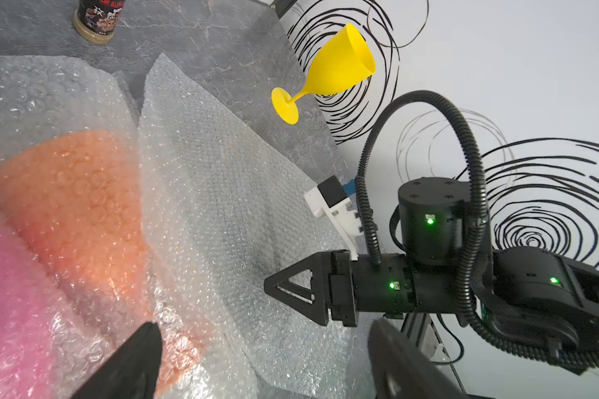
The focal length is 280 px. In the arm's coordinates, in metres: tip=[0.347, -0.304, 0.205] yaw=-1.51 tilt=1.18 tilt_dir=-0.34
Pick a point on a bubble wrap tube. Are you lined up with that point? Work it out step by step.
Bubble wrap tube: pixel (231, 225)
Going straight down, the gripper lands at: (94, 343)
Gap right in the picture: about 0.119 m
Gap up in the picture: about 0.119 m
Picture right, in the arm's axes = (cos(yaw), sin(yaw)) = (cos(-1.51), sin(-1.51)) = (0.061, -0.998)
Picture up, in the arm's axes = (-sin(yaw), cos(yaw)) = (0.998, 0.061)
Move = gap right * picture right + gap up * picture up = 0.119 * (0.061, -0.998) + 0.119 * (0.998, 0.061) = (0.126, -0.112) m
New position = tip + move = (0.347, -0.304) + (0.126, -0.112) = (0.473, -0.416) m
Distance to move = sqrt(0.126^2 + (-0.112)^2) = 0.169 m
Lined up (within 0.02 m)? 0.169 >= 0.02, so no
